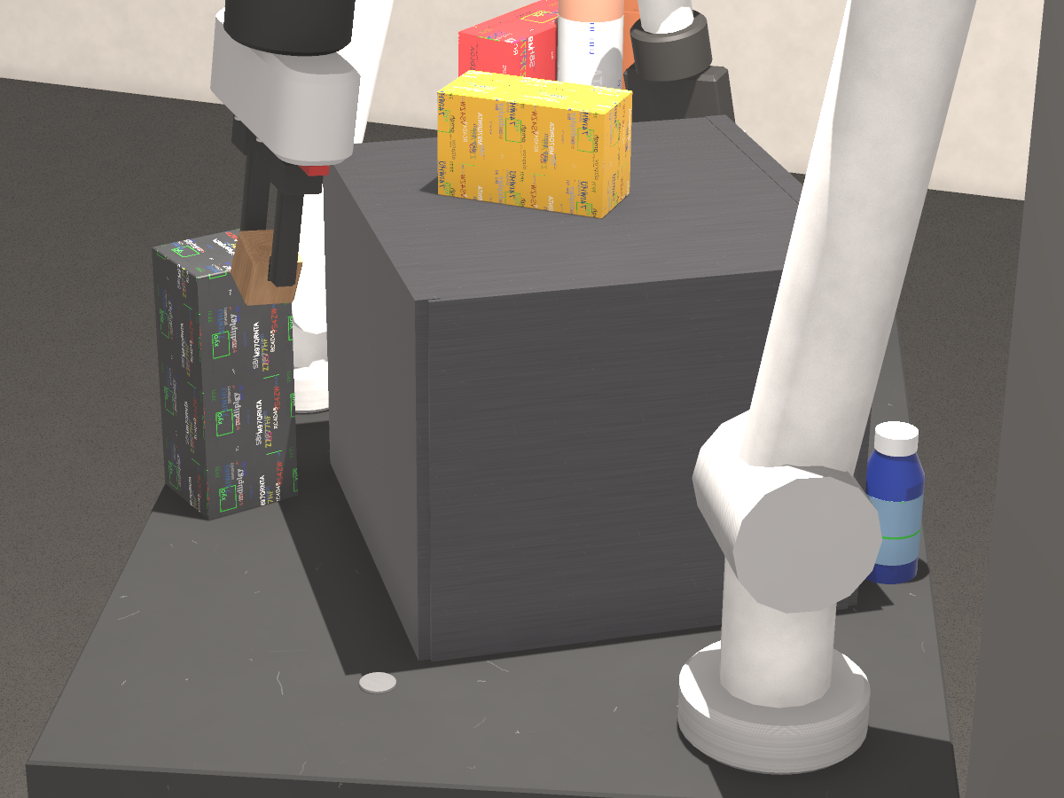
The real-world length of the box at pixel (222, 382) comes to approximately 0.2 m.
Width-wise, the box at pixel (222, 382) comes in at 0.1 m.
Comparing the bottle at pixel (896, 500) and the cube at pixel (257, 269), the smaller distance from the camera belongs to the cube.
From the lens, the box at pixel (222, 382) is about 1.8 m away.
